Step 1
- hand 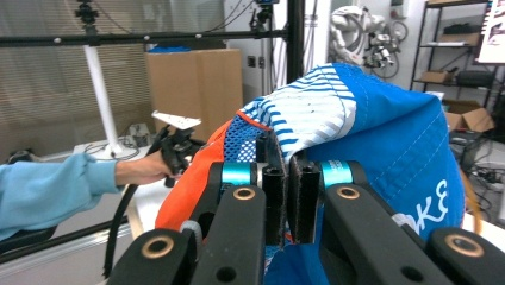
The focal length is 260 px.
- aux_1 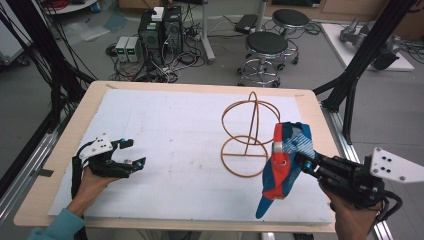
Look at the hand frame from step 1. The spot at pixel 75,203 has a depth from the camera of fifty-one centimetres.
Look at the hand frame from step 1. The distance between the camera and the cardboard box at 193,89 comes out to two hundred seven centimetres.
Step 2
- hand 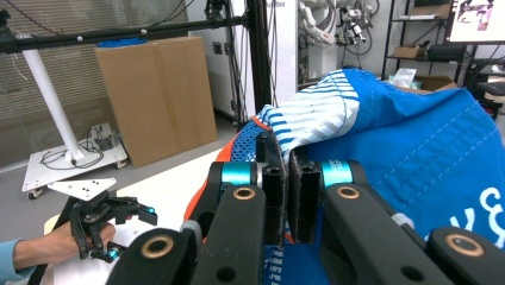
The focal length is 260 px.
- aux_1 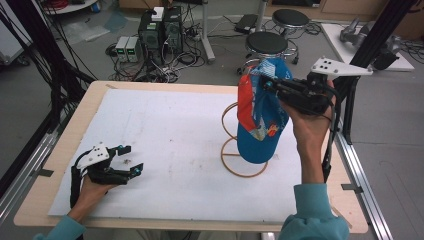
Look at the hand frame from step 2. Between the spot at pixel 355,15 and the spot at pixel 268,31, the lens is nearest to the spot at pixel 268,31.
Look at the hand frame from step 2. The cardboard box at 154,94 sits one hundred ninety-two centimetres from the camera.
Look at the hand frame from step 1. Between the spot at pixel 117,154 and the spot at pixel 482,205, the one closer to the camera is the spot at pixel 482,205.
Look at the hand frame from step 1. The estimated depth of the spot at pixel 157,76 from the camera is one hundred ninety-two centimetres.
